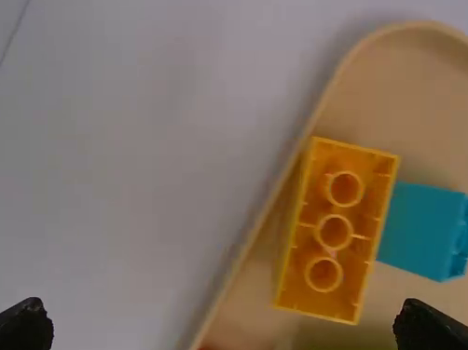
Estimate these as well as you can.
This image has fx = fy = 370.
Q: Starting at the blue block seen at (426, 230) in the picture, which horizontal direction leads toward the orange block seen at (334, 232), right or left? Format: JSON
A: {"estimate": "left"}
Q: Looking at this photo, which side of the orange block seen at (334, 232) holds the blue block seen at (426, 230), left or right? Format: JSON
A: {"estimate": "right"}
